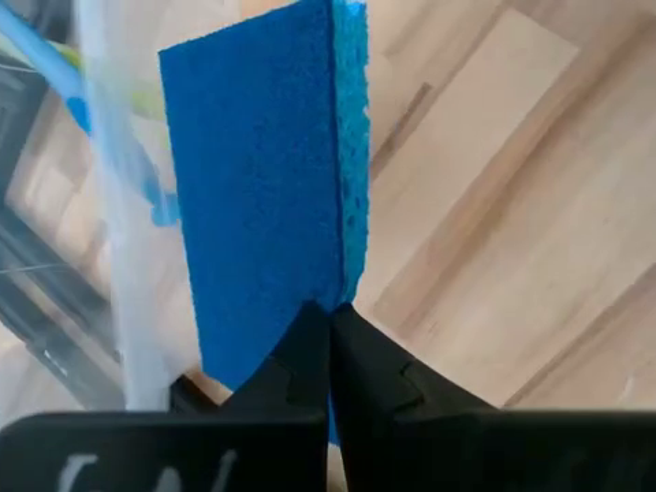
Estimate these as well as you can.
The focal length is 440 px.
**Question:** Please report the distance between the lens and the blue sponge near <265, 193>.
**Answer:** Approx. 10.6 cm

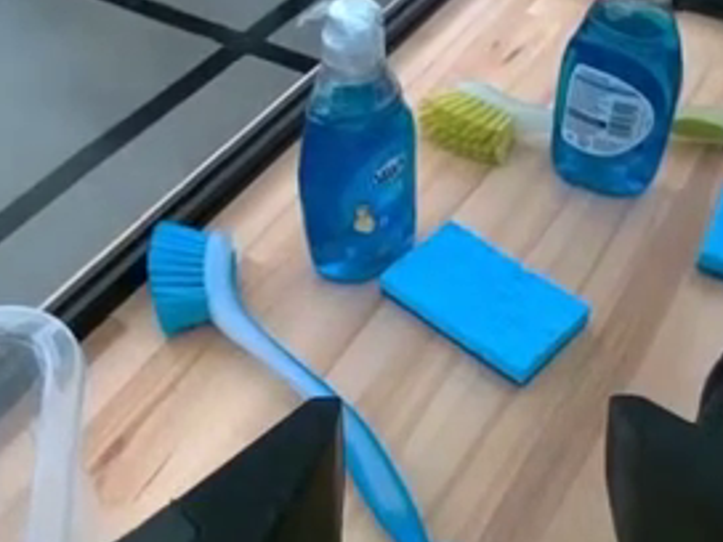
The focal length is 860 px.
**Question:** Please report the distance between the lens and the blue brush near <277, 362>.
**Answer:** Approx. 45.3 cm

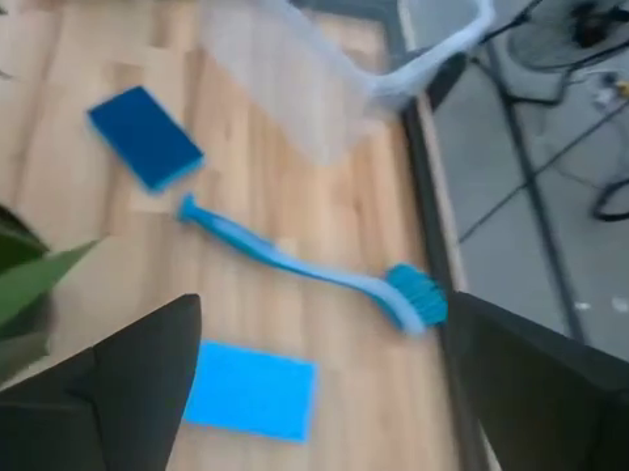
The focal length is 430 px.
**Question:** Please report the distance between the lens and pixel <568, 386>.
**Answer:** Approx. 6.9 cm

